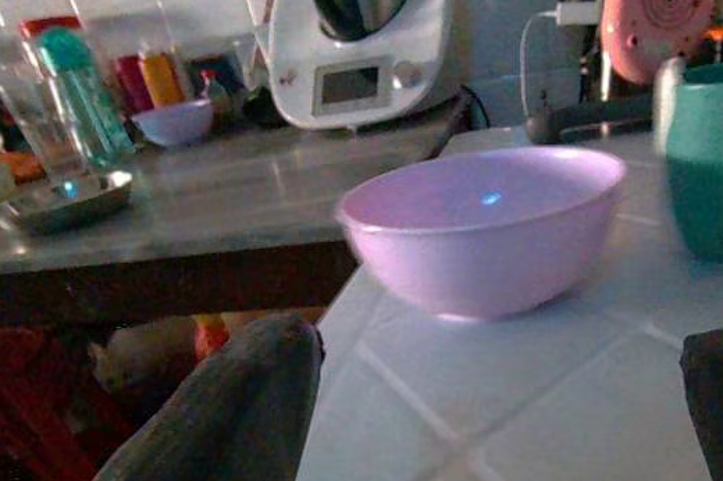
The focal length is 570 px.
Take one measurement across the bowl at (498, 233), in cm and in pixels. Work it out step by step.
Real size ≈ 11.3 cm
Opposite edges: (354, 250), (610, 221)
Size in pixels = sqrt((610 - 354)^2 + (250 - 221)^2) = 258 px
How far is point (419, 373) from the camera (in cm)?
24.1
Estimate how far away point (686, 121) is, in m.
0.264
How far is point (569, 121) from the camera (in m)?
0.587
